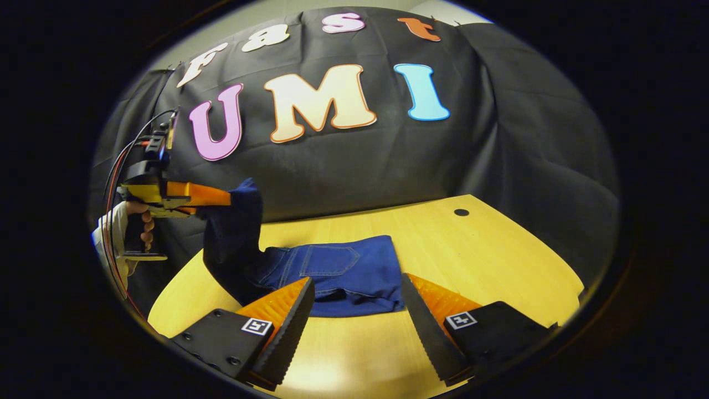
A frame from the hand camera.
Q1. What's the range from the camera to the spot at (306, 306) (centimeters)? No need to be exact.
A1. 11 cm.

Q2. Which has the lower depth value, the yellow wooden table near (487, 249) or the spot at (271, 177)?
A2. The yellow wooden table near (487, 249).

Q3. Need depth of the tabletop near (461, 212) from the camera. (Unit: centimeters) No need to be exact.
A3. 52 cm.

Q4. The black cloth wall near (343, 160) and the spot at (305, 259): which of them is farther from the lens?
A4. The black cloth wall near (343, 160).

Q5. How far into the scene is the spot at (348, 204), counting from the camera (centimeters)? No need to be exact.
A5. 65 cm.

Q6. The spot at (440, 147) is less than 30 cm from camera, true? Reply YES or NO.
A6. NO.

